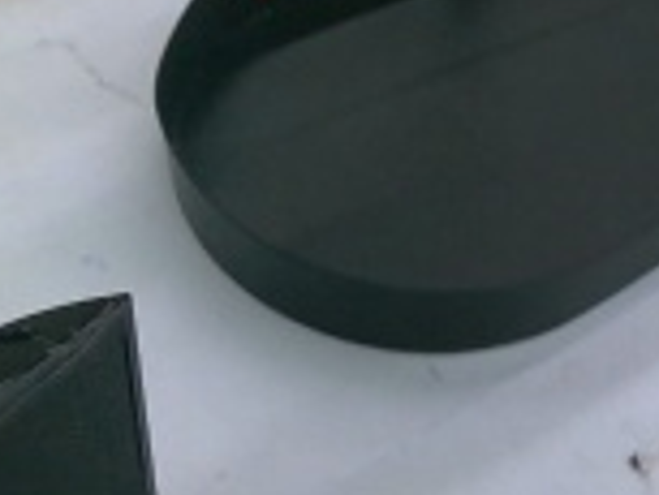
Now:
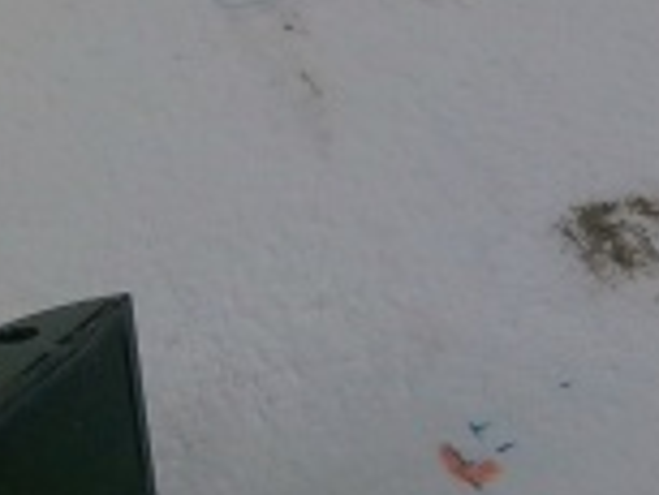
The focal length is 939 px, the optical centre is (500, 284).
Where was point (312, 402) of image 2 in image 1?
out of view
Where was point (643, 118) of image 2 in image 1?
out of view
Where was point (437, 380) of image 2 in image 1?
out of view
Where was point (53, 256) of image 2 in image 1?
out of view
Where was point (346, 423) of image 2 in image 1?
out of view
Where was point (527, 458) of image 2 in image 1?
out of view
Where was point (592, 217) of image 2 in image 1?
out of view
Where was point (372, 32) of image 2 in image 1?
out of view
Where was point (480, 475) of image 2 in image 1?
out of view
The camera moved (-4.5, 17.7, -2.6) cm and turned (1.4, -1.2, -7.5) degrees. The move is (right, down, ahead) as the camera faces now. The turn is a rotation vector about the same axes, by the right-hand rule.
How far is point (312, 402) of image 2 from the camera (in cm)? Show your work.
Same point in image 1: out of view, so can't triangulate
Depth by eye ≈ 14.0 cm
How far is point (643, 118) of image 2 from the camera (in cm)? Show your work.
Same point in image 1: out of view, so can't triangulate
Depth by eye ≈ 19.1 cm
